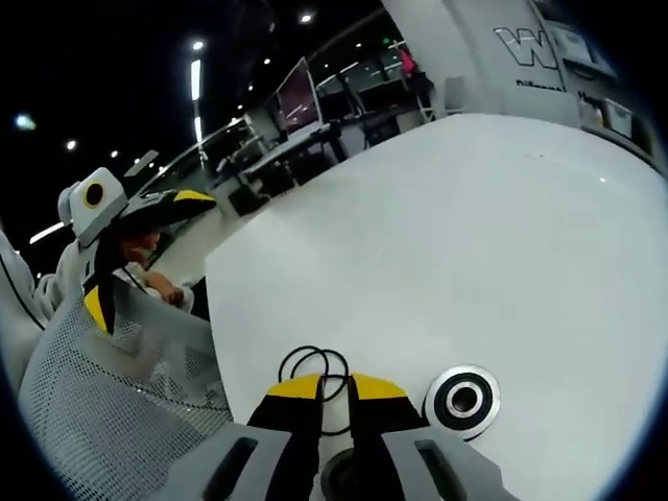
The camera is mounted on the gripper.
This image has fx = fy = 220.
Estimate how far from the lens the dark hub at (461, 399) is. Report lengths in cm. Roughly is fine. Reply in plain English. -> Seen from the camera, the dark hub at (461, 399) lies at a depth of 8 centimetres.
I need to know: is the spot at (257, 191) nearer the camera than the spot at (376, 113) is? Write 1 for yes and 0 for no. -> 0
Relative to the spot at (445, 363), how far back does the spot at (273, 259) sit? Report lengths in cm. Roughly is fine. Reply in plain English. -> The spot at (273, 259) sits deeper in the scene than the spot at (445, 363), by 18 centimetres.
